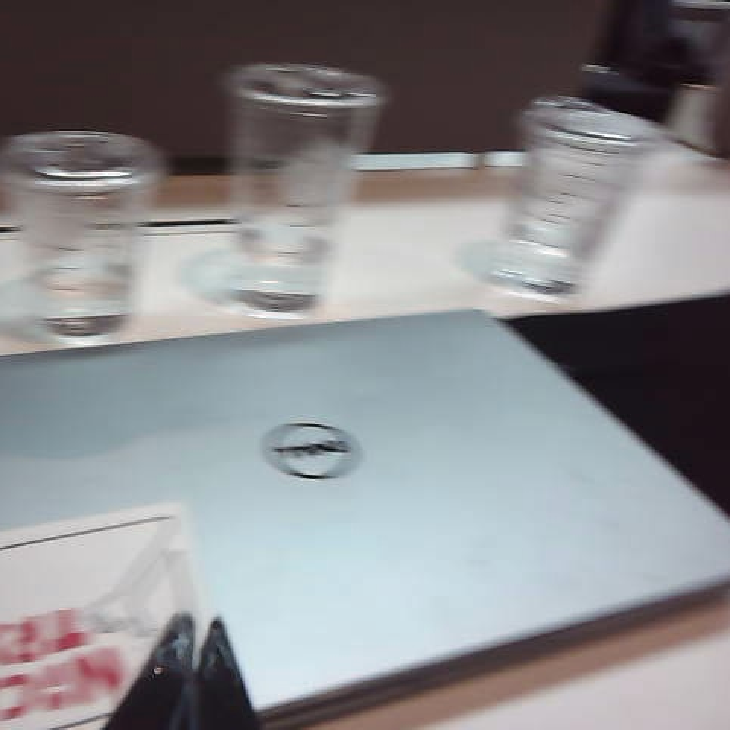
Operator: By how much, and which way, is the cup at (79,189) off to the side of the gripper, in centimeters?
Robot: left: 9.1
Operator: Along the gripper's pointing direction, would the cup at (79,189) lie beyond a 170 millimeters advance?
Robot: yes
